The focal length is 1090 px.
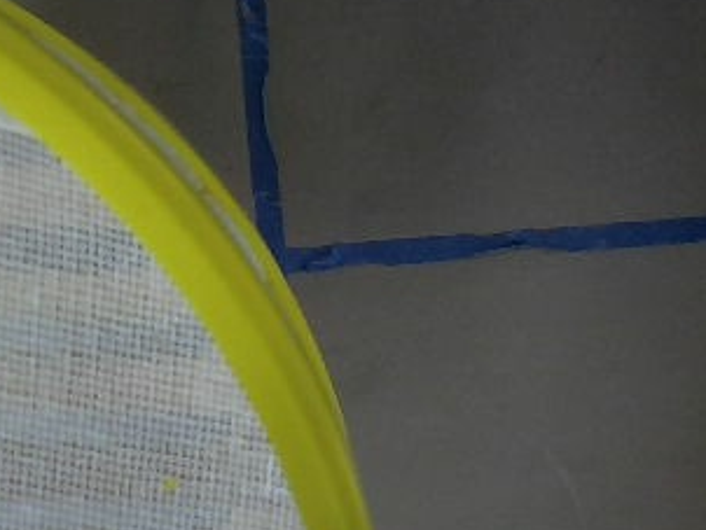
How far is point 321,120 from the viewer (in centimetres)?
40.0

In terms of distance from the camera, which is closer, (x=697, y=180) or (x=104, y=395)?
(x=104, y=395)

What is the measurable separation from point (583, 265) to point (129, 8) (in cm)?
19.4

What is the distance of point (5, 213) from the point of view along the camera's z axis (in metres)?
0.21

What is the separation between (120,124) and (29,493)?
111mm

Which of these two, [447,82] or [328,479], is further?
[447,82]

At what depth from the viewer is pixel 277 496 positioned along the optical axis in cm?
21.9

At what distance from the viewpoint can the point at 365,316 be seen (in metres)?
0.42

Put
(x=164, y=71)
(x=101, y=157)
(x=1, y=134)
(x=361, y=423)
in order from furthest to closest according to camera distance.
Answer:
1. (x=361, y=423)
2. (x=164, y=71)
3. (x=1, y=134)
4. (x=101, y=157)

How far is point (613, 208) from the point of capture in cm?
41.5

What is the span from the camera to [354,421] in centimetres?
42.5

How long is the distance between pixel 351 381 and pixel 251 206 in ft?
0.26

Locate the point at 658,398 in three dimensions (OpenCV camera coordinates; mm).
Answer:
(118, 52, 432)

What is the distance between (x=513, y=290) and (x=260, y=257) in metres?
0.28

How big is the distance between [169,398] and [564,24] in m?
0.24

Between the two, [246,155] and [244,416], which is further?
[246,155]

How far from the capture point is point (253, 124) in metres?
0.40

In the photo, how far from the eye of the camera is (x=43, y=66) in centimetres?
12.9

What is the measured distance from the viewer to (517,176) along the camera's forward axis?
410mm

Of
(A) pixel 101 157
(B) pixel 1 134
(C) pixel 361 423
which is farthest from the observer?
(C) pixel 361 423

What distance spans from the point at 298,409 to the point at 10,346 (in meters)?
0.10

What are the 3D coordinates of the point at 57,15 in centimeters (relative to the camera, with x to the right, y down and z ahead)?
(-10.6, -9.0, 38.5)

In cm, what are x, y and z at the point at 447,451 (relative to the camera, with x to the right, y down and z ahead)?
(3.7, 7.3, 43.0)
